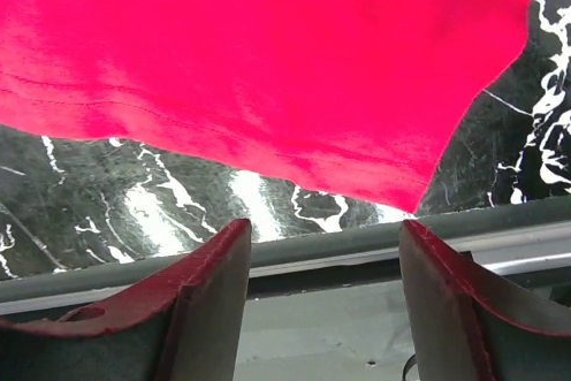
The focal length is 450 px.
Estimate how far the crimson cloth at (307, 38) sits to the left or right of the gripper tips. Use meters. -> left: 0.005
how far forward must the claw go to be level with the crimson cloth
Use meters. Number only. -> 0.046
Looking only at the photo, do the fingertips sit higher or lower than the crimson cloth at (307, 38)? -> lower
